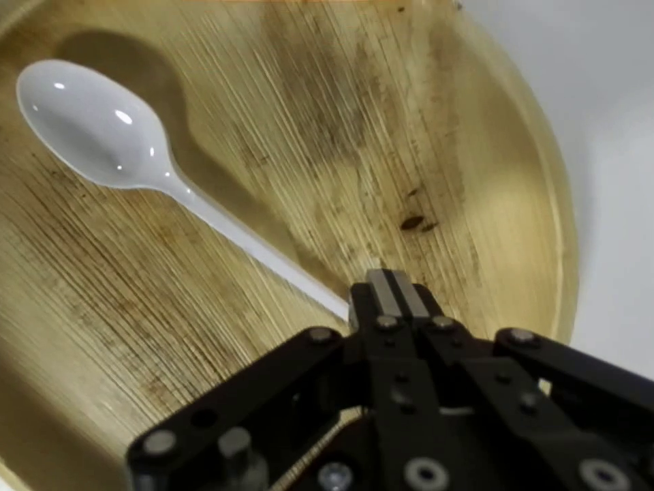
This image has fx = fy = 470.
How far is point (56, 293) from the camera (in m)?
0.201
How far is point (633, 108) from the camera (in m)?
0.185
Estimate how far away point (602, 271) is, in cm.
19.9
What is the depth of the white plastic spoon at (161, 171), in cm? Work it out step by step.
True span ≈ 12.9 cm
Endpoints: (19, 74), (302, 268)
Span in the image = √((302 − 19)² + (268 − 74)²) = 343 px
Distance from the camera = focal length × true span / span in the image = 470 × 12.9 / 343 = 17.7 cm
